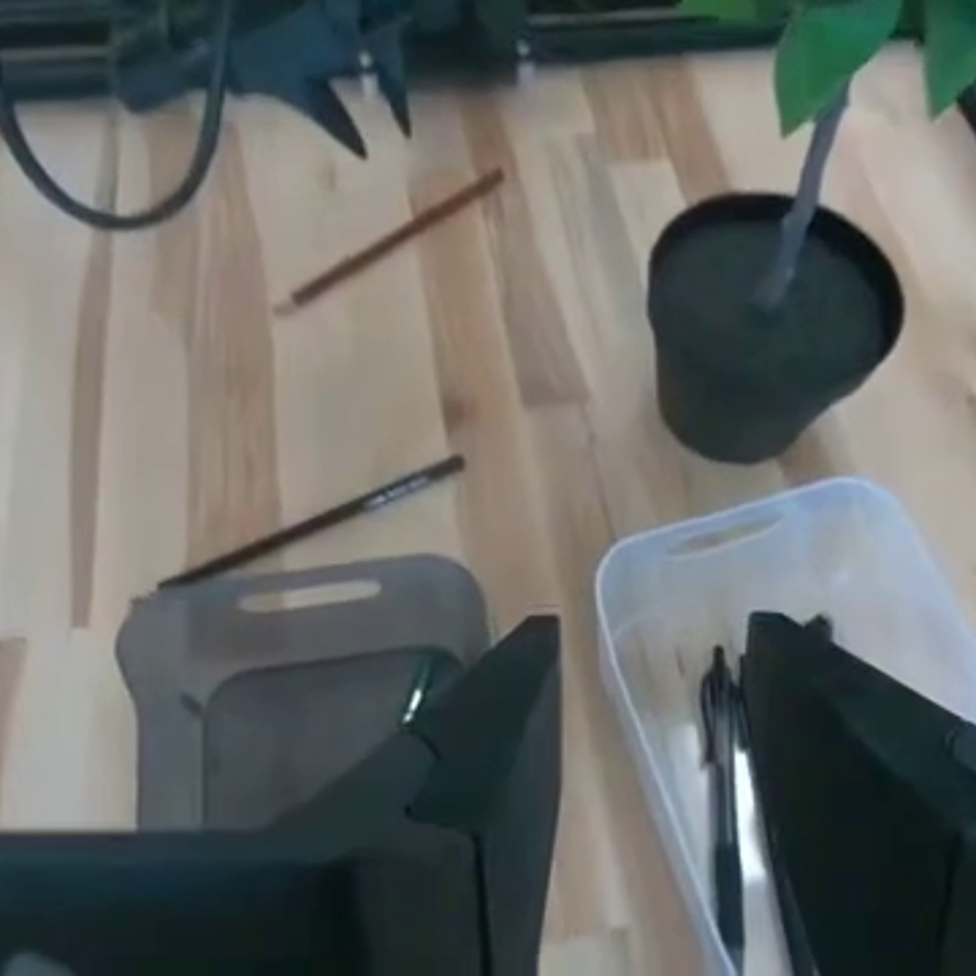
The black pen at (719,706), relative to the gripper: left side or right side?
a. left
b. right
b. right
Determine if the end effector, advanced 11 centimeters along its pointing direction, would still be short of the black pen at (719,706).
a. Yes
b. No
a. Yes
